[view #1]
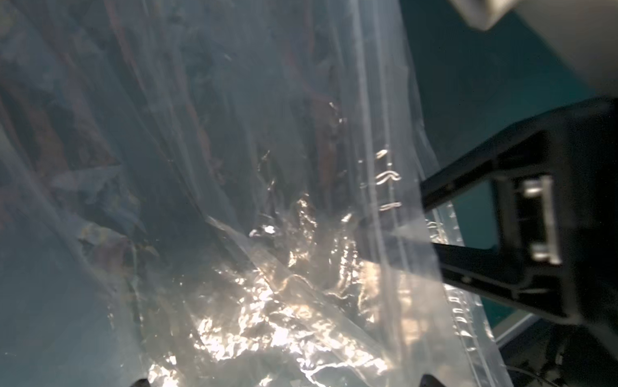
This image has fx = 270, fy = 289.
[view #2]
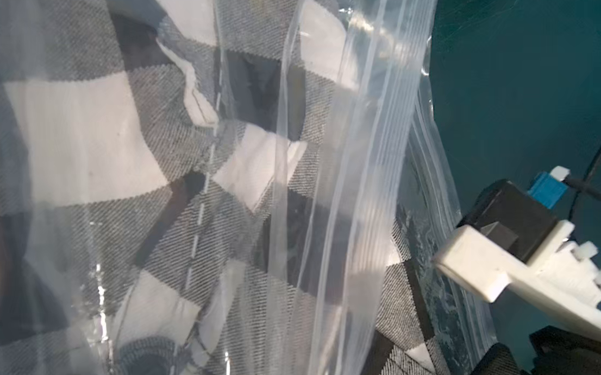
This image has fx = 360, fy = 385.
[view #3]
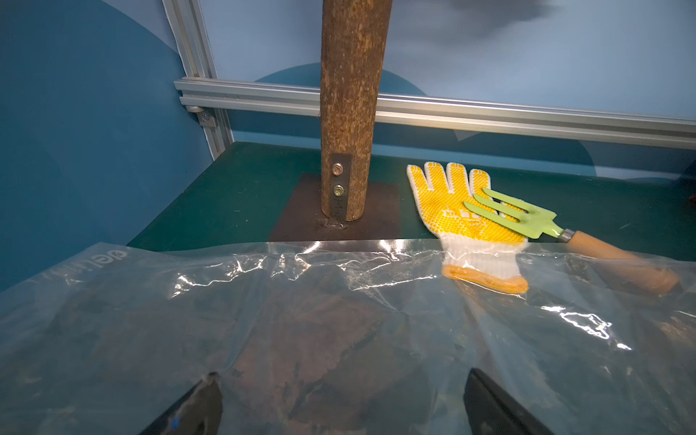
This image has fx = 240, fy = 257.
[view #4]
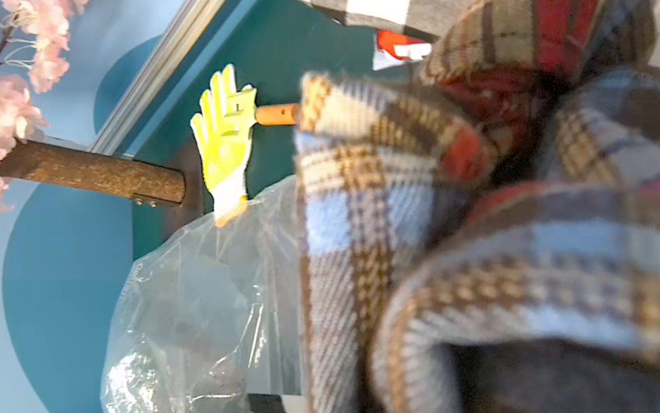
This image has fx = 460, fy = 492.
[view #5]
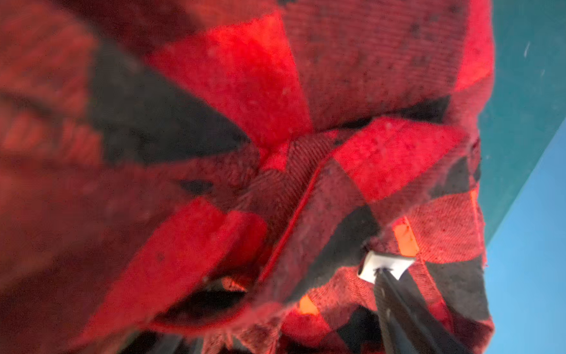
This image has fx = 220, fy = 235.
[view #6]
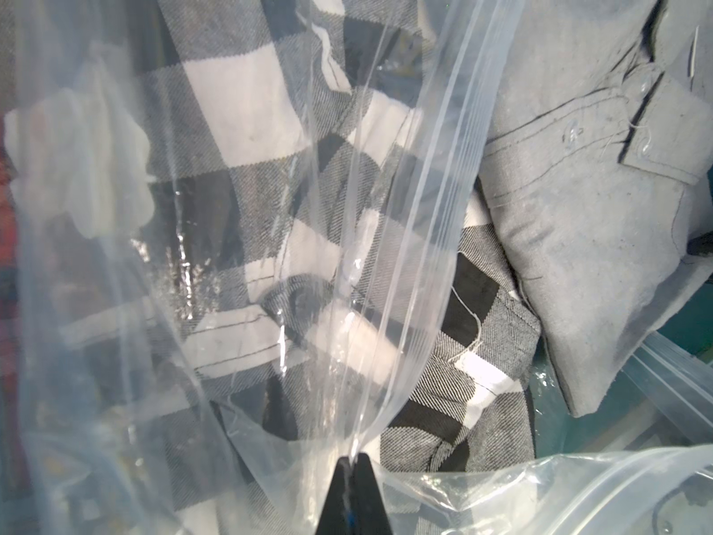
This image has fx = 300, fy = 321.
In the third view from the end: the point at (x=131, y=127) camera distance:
85.2 centimetres.
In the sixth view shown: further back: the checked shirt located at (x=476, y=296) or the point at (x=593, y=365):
The point at (x=593, y=365).
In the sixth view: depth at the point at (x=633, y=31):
15.1 centimetres.
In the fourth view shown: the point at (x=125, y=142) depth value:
88.7 centimetres.
